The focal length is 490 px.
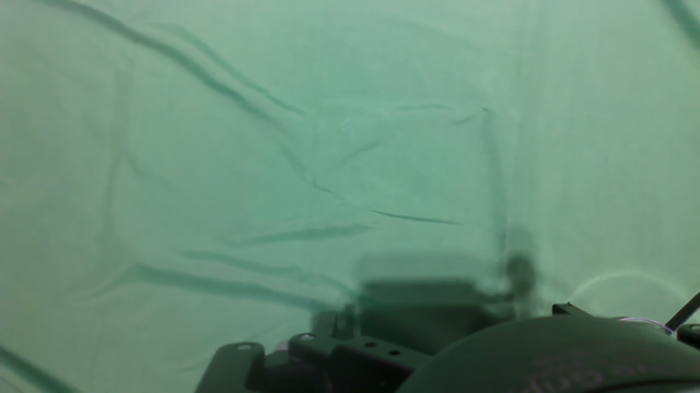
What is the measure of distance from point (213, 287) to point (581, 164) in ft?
1.084

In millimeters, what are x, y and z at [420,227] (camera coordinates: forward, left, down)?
(423, -54, 25)

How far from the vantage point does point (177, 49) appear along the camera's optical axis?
422mm

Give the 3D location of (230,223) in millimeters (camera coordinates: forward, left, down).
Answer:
(424, 109, 21)

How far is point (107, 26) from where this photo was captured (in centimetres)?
42.3

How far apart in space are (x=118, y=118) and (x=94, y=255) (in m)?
0.120

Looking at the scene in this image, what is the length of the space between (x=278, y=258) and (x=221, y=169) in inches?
3.55

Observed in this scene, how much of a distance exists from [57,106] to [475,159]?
0.360m

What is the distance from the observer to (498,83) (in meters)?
0.419

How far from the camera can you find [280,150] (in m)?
0.423

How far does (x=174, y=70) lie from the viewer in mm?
423

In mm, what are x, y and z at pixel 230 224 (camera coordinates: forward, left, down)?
(424, 109, 22)

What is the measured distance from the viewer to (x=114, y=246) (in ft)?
1.398

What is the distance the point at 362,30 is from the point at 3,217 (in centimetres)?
34.8

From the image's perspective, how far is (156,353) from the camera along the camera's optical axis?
16.81 inches

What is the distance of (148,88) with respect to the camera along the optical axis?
423 mm

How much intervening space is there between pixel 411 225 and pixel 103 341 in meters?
0.283

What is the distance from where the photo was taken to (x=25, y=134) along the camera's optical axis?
16.76 inches
